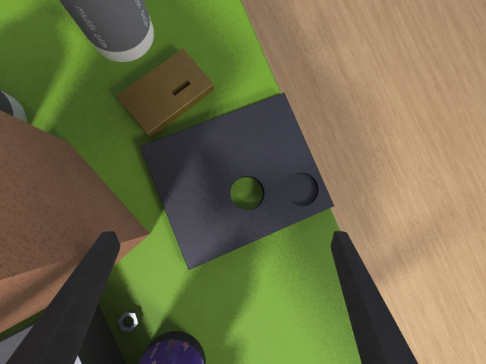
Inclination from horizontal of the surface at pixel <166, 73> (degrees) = 0
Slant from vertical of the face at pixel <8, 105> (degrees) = 1
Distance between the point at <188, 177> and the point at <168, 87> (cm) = 7.5
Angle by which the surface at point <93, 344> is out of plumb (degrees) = 0
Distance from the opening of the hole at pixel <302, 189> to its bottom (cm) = 0.4
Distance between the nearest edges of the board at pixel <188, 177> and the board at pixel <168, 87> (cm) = 0.6
